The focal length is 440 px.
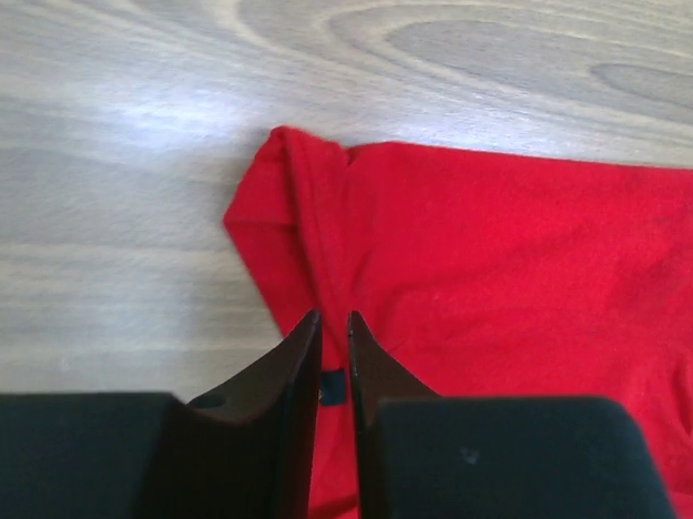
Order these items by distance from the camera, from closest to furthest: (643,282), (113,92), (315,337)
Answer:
(315,337)
(113,92)
(643,282)

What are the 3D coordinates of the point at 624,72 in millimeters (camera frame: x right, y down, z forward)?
(126, -85, 194)

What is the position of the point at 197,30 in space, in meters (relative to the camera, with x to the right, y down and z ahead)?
(-0.053, -0.082, 0.156)

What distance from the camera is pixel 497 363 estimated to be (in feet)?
0.662

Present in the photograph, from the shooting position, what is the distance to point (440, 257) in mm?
188

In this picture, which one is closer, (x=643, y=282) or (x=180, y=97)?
(x=180, y=97)

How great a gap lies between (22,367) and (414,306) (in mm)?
157

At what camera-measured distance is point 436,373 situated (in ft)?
0.642

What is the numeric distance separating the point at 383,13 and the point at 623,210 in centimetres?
14.2

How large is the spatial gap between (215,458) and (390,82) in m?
0.160

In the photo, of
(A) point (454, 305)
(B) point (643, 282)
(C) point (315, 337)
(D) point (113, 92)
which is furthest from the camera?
(B) point (643, 282)

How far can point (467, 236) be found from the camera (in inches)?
7.46

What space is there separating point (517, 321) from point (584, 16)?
0.446ft

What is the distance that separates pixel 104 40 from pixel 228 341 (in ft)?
0.393

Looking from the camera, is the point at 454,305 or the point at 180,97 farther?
the point at 454,305

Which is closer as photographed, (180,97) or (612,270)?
(180,97)

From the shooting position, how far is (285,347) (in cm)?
10.7

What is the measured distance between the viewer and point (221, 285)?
17.7cm

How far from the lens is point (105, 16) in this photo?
149mm

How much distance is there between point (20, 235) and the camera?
0.518ft

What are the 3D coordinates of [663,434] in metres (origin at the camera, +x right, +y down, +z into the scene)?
(0.174, 0.096, 0.233)

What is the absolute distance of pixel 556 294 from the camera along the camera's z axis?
202mm

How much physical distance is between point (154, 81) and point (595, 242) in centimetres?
20.0
